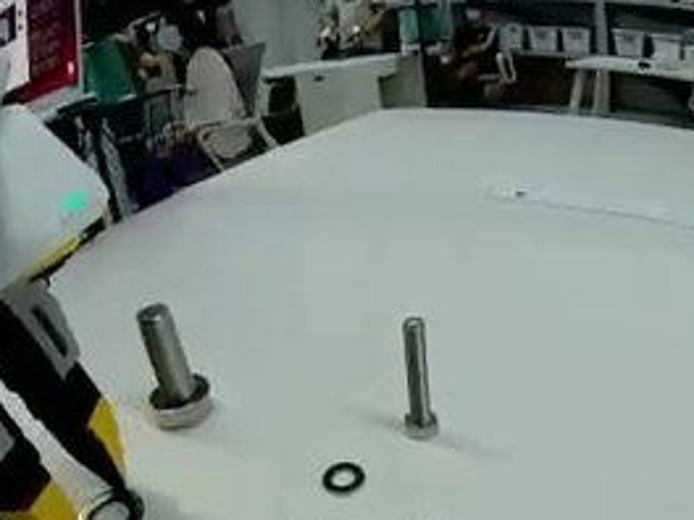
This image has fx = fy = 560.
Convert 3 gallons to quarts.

12 quarts

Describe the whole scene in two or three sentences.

Two silver bolts, one thick and one thin, stand on a white tabletop near a small black ring. Black and yellow gripper parts come in from the left, with a second ring at the tip. Behind the table is a workspace with people, chairs, desks and shelves holding pale bins.

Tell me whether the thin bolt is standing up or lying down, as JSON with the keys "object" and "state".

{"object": "thin bolt", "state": "standing up"}

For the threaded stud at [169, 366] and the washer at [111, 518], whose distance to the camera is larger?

The more distant is the threaded stud.

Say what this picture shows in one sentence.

A white table with two metal bolts standing on their heads and a small dark ring lying nearby, with part of a gripper at the left edge.

